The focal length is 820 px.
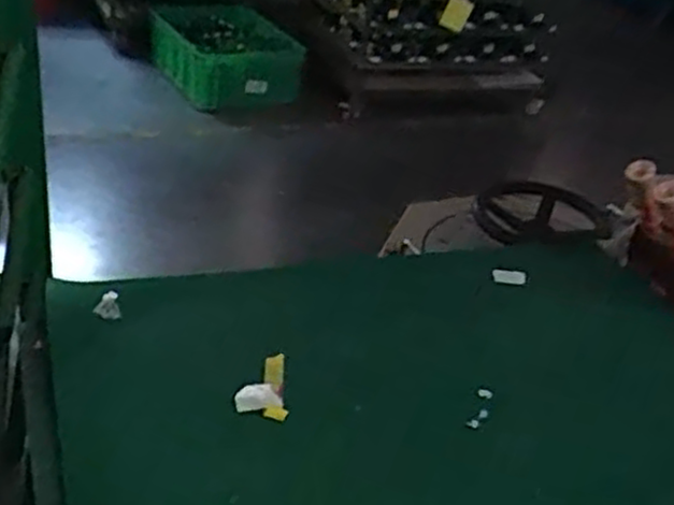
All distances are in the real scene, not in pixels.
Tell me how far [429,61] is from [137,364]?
2299 millimetres

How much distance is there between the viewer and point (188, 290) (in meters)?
0.500

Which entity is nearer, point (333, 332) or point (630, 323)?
point (333, 332)

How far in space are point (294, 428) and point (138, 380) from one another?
89 millimetres

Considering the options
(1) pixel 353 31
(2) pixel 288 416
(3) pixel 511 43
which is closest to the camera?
(2) pixel 288 416

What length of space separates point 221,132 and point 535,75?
3.352 feet

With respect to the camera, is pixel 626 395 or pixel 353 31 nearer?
pixel 626 395

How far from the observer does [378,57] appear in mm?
2692

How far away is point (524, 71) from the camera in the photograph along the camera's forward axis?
267.5 centimetres

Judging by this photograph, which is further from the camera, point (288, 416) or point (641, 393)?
point (641, 393)

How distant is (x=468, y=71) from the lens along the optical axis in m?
2.635

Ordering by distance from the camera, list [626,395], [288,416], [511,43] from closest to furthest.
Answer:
1. [288,416]
2. [626,395]
3. [511,43]

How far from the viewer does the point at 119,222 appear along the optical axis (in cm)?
229.6

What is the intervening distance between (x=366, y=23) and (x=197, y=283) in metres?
2.399

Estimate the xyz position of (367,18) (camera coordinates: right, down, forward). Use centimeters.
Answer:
(9.9, -76.7, 269.9)

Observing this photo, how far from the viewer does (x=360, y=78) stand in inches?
103.27

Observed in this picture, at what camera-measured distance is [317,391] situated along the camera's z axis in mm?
435

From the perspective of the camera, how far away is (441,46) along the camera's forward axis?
257.4cm

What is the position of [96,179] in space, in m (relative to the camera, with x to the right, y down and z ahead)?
(-0.690, -0.208, 2.371)

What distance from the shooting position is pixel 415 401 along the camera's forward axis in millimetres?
433

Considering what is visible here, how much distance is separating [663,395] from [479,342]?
0.109 meters

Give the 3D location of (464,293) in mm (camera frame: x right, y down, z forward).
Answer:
(81, 26, 521)

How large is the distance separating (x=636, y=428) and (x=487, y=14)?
221.6 centimetres
